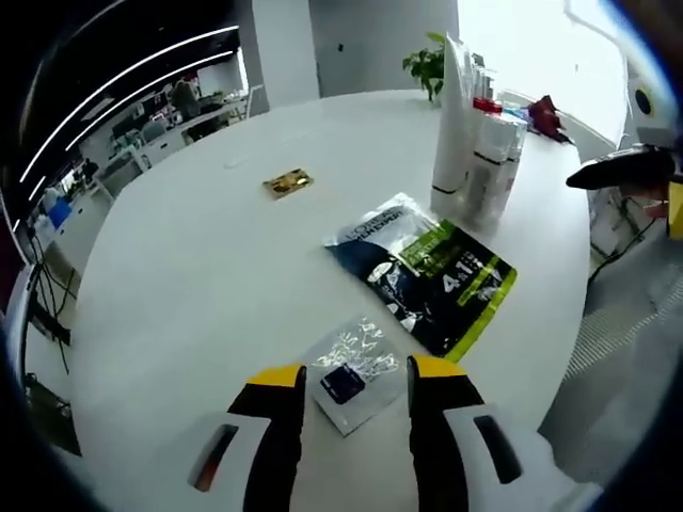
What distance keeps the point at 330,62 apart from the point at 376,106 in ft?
9.285

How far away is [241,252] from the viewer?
0.717 feet

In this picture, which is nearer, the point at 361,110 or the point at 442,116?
the point at 442,116

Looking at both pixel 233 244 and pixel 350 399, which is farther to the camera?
pixel 233 244

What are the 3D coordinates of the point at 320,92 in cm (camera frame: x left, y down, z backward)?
(40.9, -256.7, -285.6)

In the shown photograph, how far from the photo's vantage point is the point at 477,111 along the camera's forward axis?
0.518 ft

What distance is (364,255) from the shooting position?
0.197 metres

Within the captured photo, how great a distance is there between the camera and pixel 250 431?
50 mm

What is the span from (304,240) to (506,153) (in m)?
0.212

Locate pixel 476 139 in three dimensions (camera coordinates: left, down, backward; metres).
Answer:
(-0.114, -0.103, -0.156)

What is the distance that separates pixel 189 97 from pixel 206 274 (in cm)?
411.3

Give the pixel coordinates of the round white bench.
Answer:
(192, 277)

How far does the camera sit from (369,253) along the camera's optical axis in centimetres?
19.8

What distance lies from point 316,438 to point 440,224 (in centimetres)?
21.4

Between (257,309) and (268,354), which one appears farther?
(257,309)

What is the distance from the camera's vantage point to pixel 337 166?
0.327 meters

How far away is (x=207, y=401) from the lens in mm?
117

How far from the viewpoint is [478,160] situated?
0.164 m
